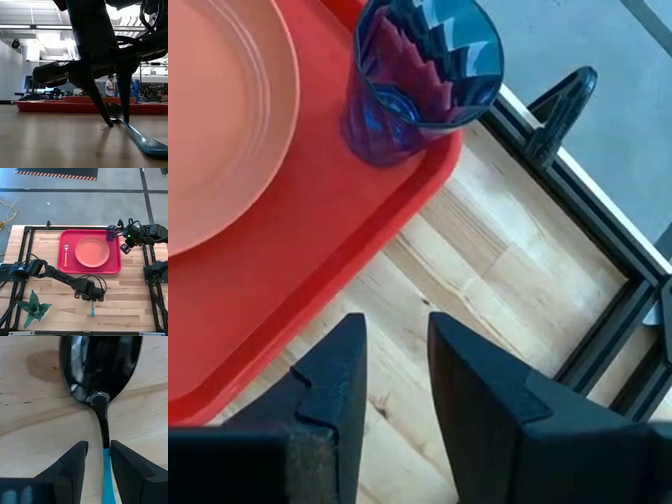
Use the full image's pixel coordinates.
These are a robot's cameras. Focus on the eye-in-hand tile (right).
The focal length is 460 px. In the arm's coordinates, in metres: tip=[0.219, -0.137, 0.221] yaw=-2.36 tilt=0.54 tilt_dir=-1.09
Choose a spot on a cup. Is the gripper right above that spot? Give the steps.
Cup: at (420, 77)
Where the gripper would land: (318, 324)
Error right in the picture ~ 0.063 m
Error up in the picture ~ 0.170 m
Picture right, in the arm's axes = (cos(yaw), sin(yaw)) = (cos(-2.36), sin(-2.36)) = (-0.710, -0.704)
Picture up, in the arm's axes = (-sin(yaw), cos(yaw)) = (0.704, -0.710)
Move = error right * picture right + error up * picture up = 0.063 * (-0.710, -0.704) + 0.170 * (0.704, -0.710) = (0.075, -0.165) m
New position = tip + move = (0.219, -0.137) + (0.075, -0.165) = (0.294, -0.302) m
Length of the move = sqrt(0.075**2 + (-0.165)**2) = 0.181 m
Lined up (within 0.02 m)? 0.181 >= 0.02, so no
